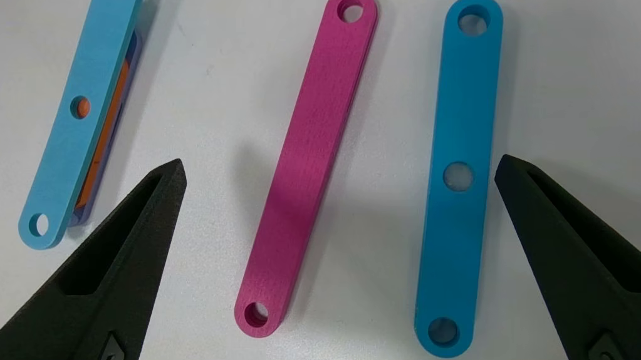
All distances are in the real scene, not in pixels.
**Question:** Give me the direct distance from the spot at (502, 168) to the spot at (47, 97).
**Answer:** As the crow flies, the spot at (502, 168) to the spot at (47, 97) is 18.6 cm.

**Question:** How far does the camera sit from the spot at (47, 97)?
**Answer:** The distance between the lens and the spot at (47, 97) is 17.6 cm.

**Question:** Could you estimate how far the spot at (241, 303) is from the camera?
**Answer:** The distance from the camera to the spot at (241, 303) is 14.7 cm.

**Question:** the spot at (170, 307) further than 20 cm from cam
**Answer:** No

